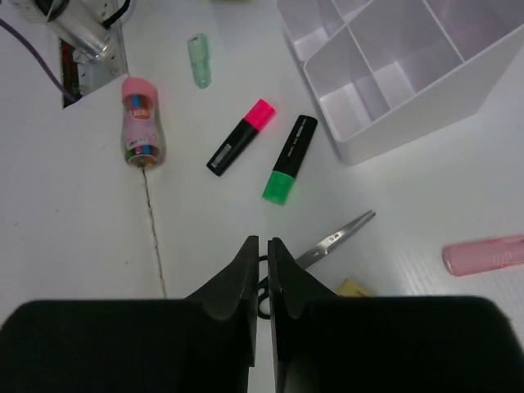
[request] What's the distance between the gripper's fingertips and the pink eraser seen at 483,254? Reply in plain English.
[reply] Straight-line range from the fingertips to the pink eraser seen at 483,254: 23 cm.
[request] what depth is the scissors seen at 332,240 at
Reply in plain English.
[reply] In camera coordinates, the scissors seen at 332,240 has a depth of 33 cm.
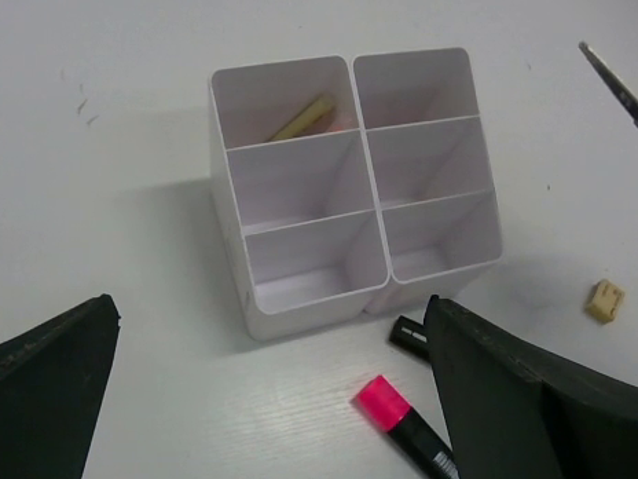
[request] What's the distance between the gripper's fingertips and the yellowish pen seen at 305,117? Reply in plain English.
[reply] Straight-line range from the fingertips to the yellowish pen seen at 305,117: 27 cm.
